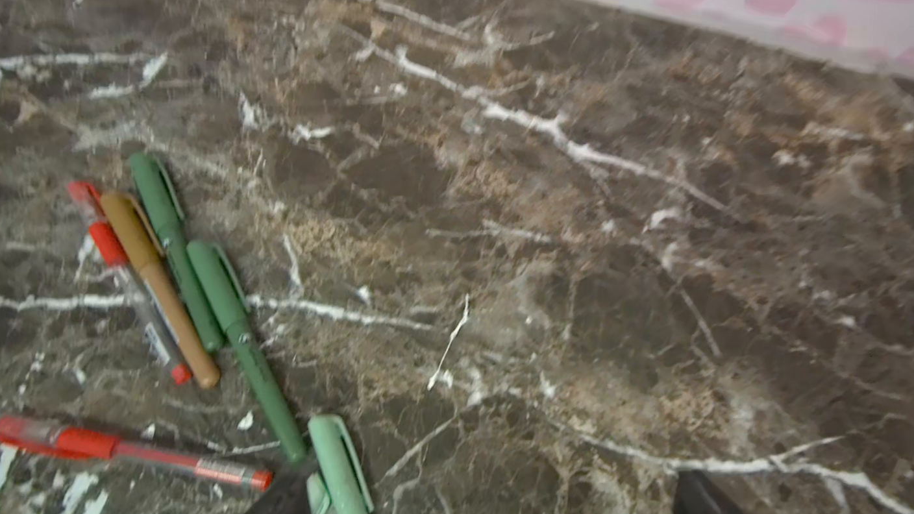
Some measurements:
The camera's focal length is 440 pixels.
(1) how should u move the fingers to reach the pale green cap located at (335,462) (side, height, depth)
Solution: I can touch the pale green cap located at (335,462) with my fingertips by moving 9cm to the left, 13cm down and 9cm forward.
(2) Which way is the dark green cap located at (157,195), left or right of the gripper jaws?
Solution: From the hand's current position, the dark green cap located at (157,195) is to the left.
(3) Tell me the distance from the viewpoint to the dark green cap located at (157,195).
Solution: The depth of the dark green cap located at (157,195) is 28cm.
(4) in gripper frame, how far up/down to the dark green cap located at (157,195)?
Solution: The up/down move of the end effector in its own frame that lines it up with the dark green cap located at (157,195) is 3cm down.
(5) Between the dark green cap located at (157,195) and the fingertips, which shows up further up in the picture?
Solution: The dark green cap located at (157,195) is further up in the picture.
